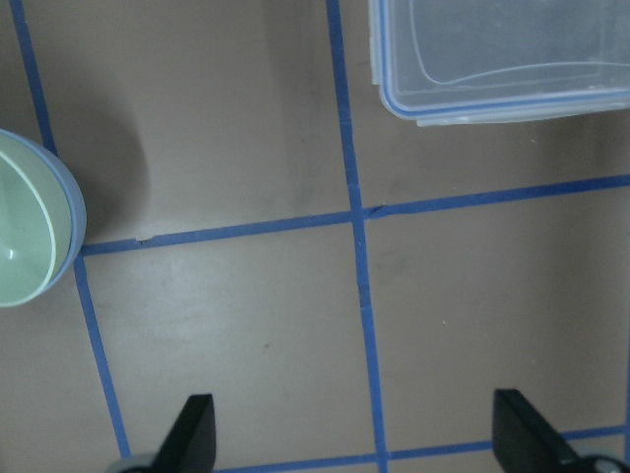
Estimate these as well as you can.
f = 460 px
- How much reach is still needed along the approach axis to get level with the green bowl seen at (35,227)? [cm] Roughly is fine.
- 22cm.
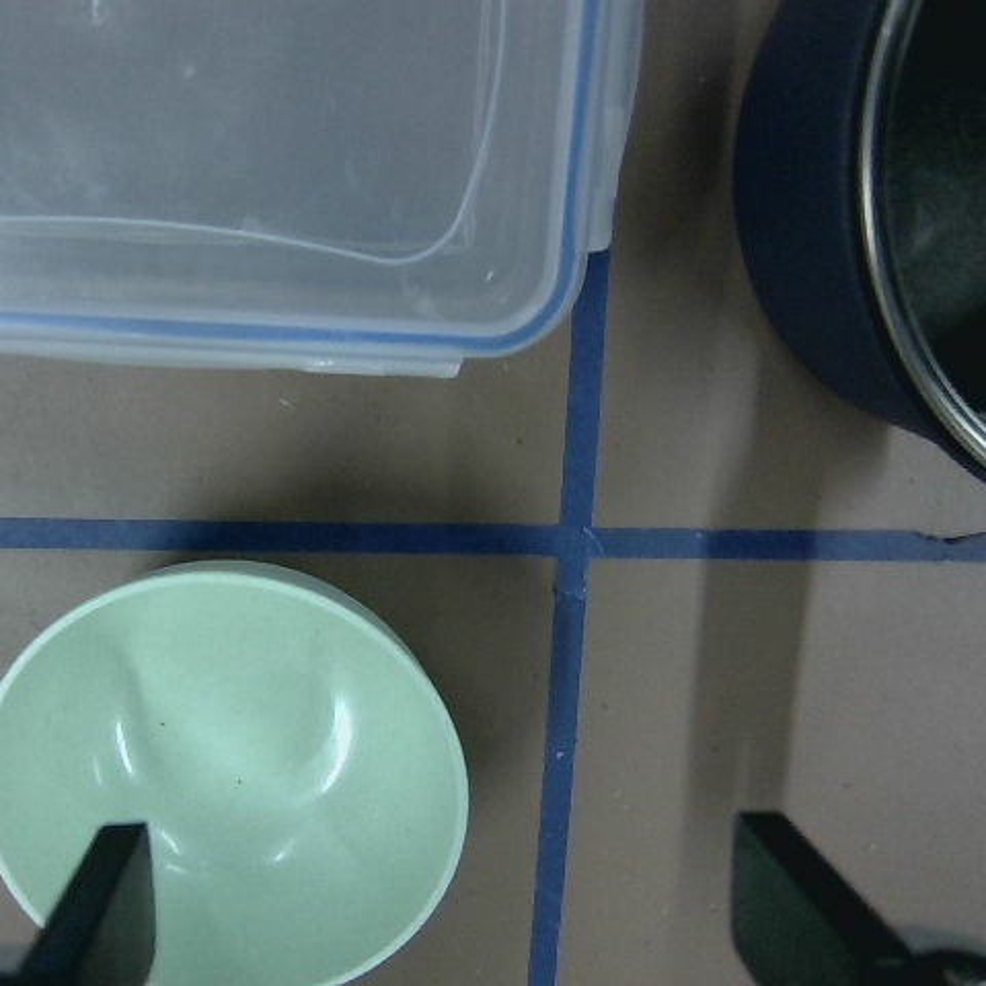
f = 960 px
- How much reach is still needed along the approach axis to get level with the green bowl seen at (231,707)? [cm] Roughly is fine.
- 15cm.
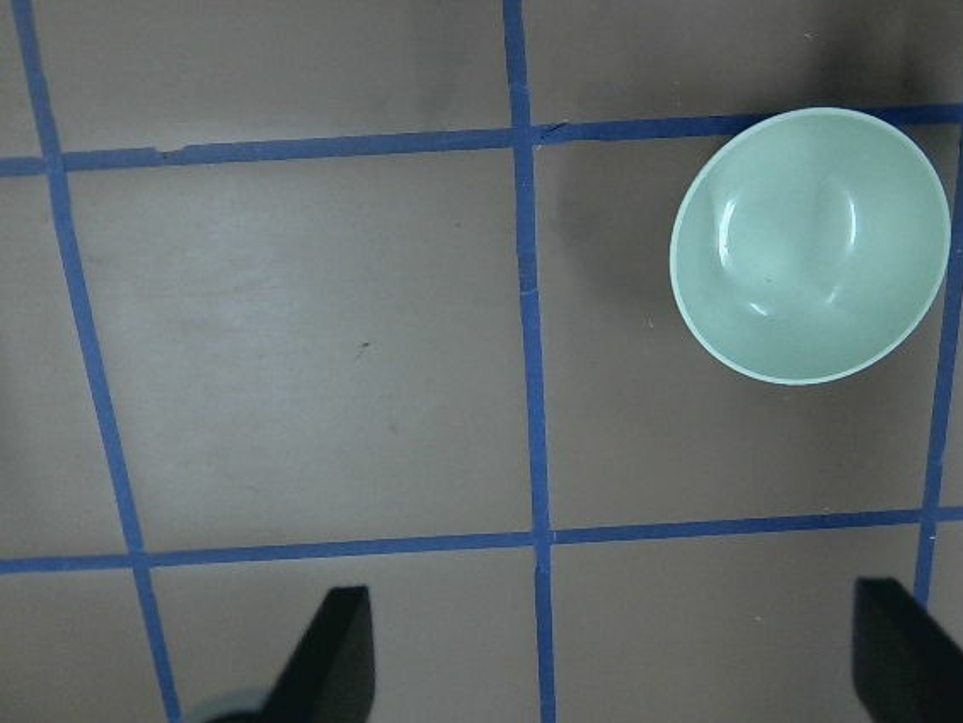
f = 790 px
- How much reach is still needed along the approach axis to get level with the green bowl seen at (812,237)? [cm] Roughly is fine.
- 28cm.
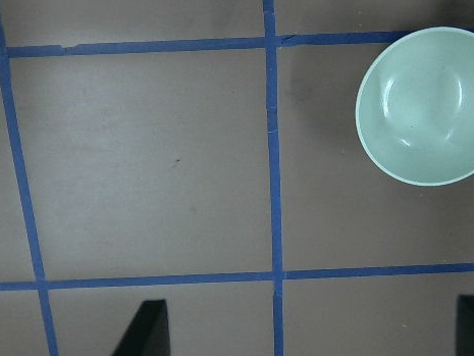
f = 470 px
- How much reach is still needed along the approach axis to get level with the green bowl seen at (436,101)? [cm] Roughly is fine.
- 30cm.
